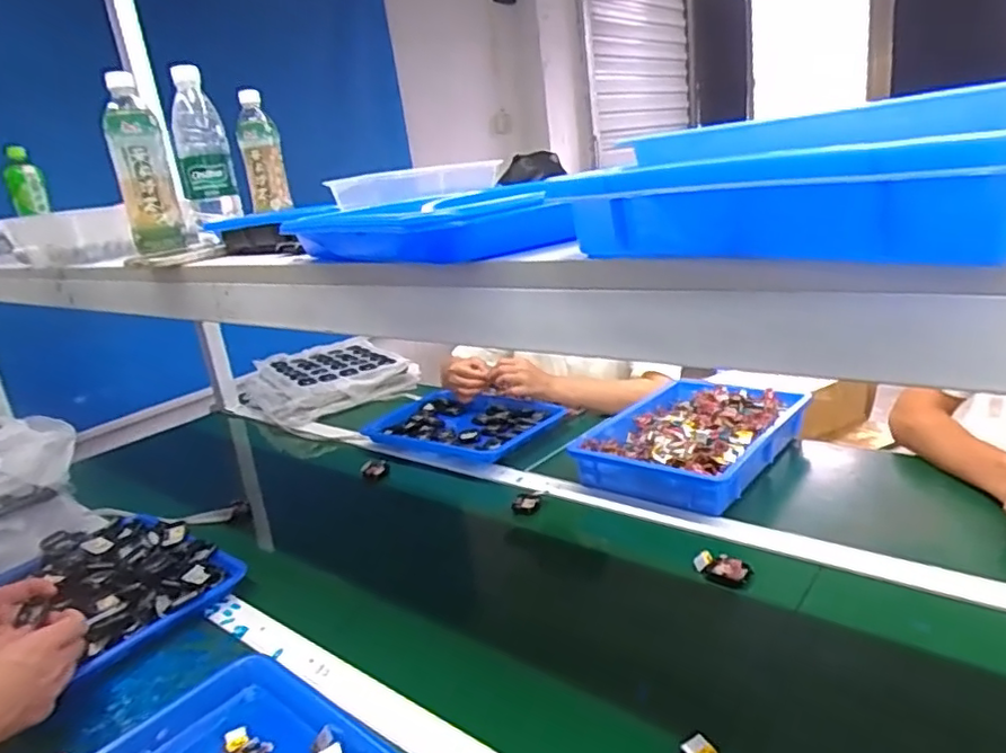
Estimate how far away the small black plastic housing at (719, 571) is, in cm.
75.3
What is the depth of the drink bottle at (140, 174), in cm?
82.7
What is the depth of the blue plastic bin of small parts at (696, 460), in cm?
103.5
